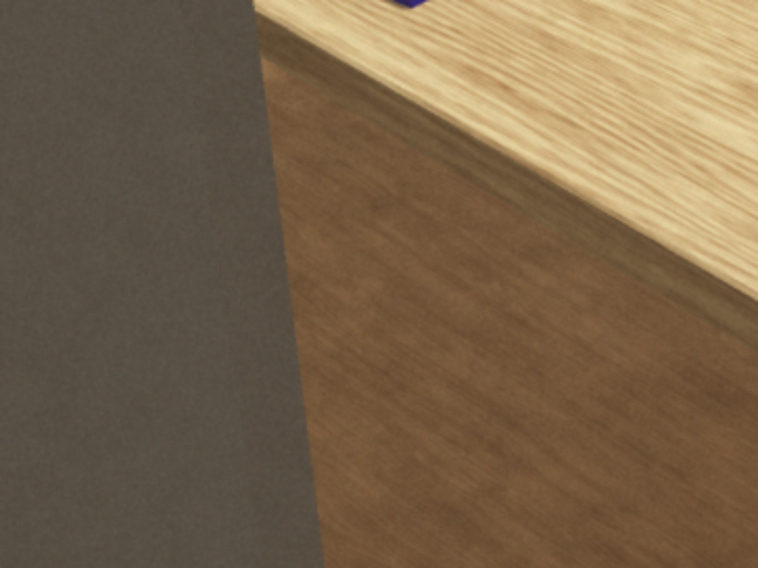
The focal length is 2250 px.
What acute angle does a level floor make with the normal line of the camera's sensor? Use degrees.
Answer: Approximately 36 deg.
